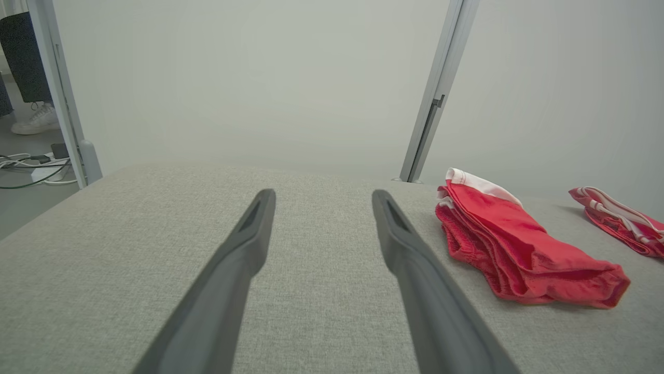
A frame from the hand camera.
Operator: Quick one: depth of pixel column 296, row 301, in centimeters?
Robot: 22.4 centimeters
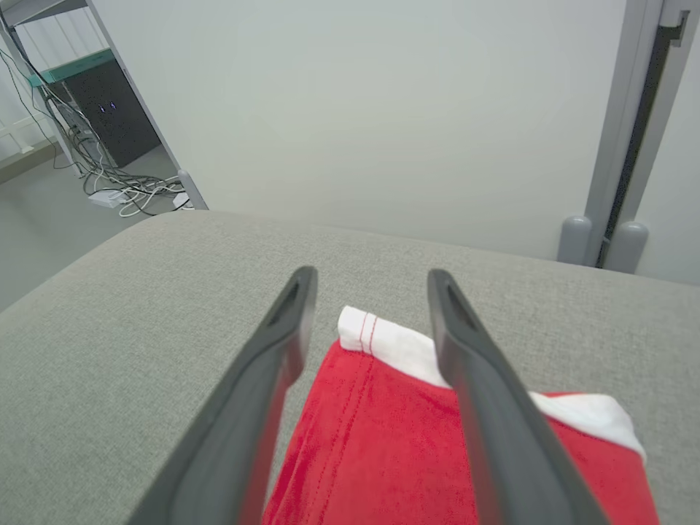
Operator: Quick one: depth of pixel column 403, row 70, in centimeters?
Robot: 50.9 centimeters
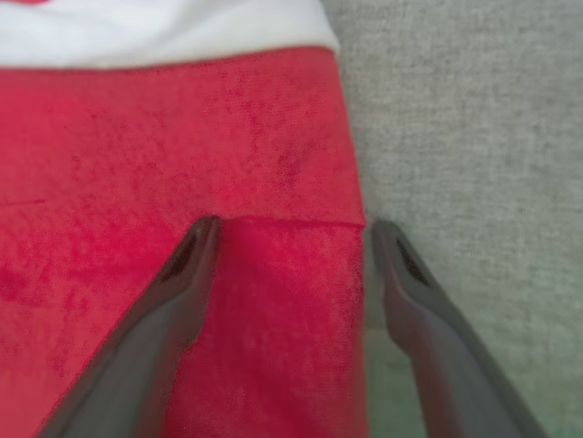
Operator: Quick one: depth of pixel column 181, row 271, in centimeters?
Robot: 8.9 centimeters
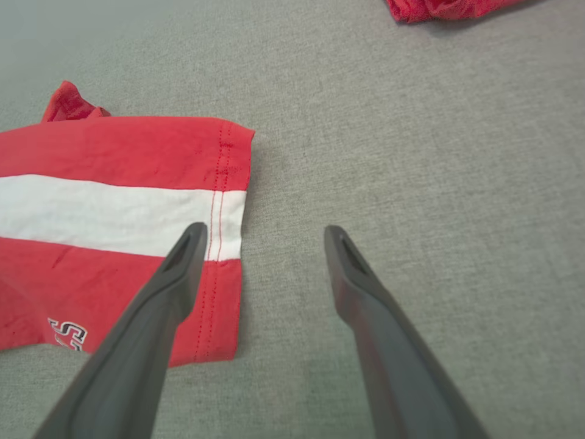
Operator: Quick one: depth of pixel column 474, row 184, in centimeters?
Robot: 14.8 centimeters
